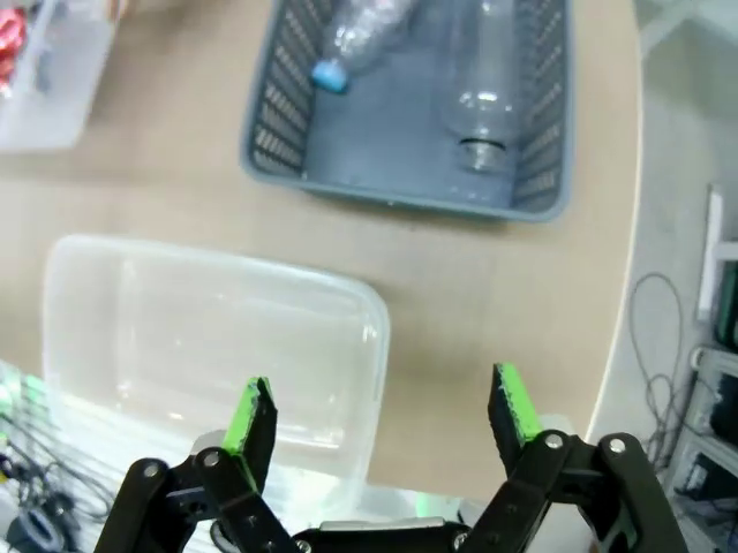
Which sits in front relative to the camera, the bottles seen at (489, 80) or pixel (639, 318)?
Weighing the bottles seen at (489, 80) against pixel (639, 318) for camera distance, the nearer is the bottles seen at (489, 80).
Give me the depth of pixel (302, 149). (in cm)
Measured from the camera, pixel (302, 149) is 38.2 centimeters away.
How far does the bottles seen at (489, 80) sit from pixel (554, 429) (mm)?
The Euclidean distance from pixel (554, 429) to the bottles seen at (489, 80) measures 371 millimeters.
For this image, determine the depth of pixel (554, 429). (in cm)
Looking through the camera, pixel (554, 429) is about 10.1 centimeters away.
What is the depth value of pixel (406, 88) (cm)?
In this image, the depth of pixel (406, 88) is roughly 38.2 centimeters.
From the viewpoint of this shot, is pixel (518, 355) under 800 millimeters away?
Yes
